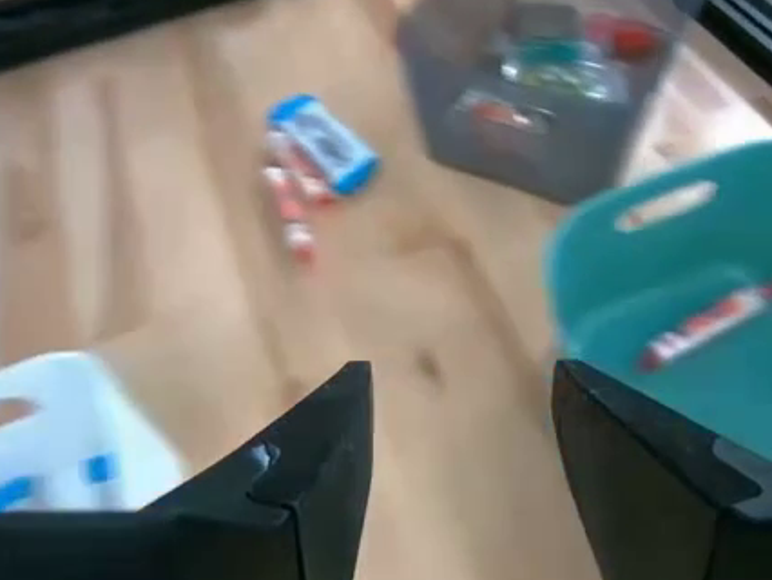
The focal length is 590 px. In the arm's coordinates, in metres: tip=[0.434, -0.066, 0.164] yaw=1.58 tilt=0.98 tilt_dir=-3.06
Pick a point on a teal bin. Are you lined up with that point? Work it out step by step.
Teal bin: at (752, 334)
Where the gripper would land, going straight down: (495, 564)
Error right in the picture ≈ 0.129 m
Error up in the picture ≈ 0.097 m
Picture right, in the arm's axes = (cos(yaw), sin(yaw)) = (cos(1.58), sin(1.58)) = (-0.009, 1.000)
Picture up, in the arm's axes = (-sin(yaw), cos(yaw)) = (-1.000, -0.009)
Move = error right × picture right + error up × picture up = 0.129 × (-0.009, 1.000) + 0.097 × (-1.000, -0.009) = (-0.098, 0.128) m
New position = tip + move = (0.434, -0.066) + (-0.098, 0.128) = (0.336, 0.062) m
Distance to move = √((-0.098)² + 0.128²) = 0.161 m
Lined up (within 0.02 m)? 0.161 ≥ 0.02, so no
